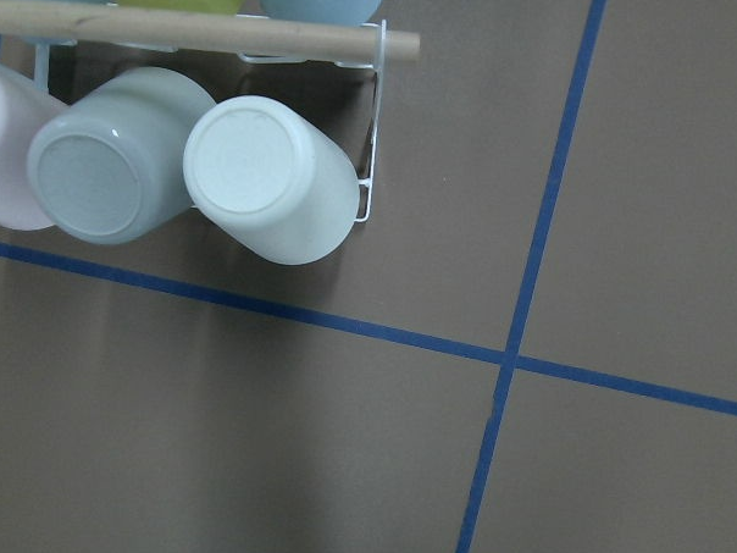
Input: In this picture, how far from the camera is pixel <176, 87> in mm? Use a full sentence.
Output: The photo places pixel <176, 87> at a depth of 280 mm.
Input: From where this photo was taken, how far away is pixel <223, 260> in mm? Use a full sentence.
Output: The scene depth at pixel <223, 260> is 401 mm.
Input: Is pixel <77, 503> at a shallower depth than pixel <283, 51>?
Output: No.
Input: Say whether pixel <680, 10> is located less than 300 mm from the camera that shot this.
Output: No.
